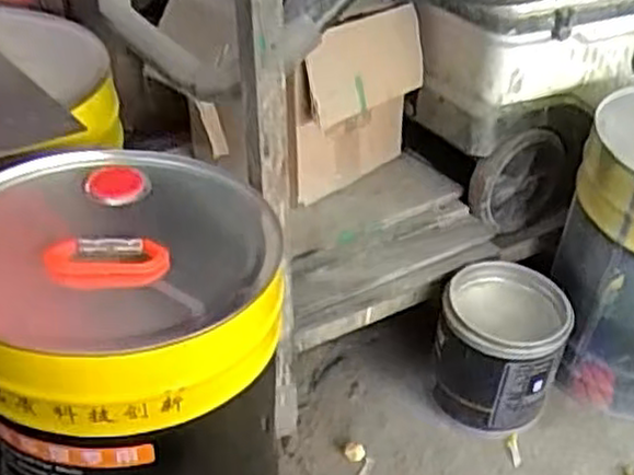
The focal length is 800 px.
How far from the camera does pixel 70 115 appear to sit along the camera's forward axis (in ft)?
2.563

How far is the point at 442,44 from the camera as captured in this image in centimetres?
94.8

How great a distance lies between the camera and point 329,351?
105.3 cm

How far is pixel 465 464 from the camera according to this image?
920mm

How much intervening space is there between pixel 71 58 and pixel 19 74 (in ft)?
0.166

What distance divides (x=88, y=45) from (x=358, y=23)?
0.902 feet

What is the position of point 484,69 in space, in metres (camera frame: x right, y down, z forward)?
(0.191, -0.189, 0.912)

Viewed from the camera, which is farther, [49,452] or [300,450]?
[300,450]

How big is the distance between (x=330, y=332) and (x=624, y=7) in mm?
504

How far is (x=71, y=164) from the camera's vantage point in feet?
2.460

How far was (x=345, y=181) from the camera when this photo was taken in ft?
3.311

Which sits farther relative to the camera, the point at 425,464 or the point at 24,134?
the point at 425,464

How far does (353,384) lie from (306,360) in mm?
71

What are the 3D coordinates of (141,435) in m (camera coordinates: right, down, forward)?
(-0.132, 0.153, 0.628)

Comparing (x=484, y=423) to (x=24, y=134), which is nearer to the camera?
(x=24, y=134)

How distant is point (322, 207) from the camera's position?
3.276 ft

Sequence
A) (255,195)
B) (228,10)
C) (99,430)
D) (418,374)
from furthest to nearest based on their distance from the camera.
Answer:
(418,374)
(228,10)
(255,195)
(99,430)

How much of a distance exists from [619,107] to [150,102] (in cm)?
58.2

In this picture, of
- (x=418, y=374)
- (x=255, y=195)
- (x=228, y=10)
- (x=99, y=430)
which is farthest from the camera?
(x=418, y=374)

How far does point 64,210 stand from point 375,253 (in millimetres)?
350

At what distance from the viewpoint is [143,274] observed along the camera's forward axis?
64.3 centimetres

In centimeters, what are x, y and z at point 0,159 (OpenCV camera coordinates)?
(-26.2, -6.2, 73.7)

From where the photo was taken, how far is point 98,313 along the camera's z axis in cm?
62.3
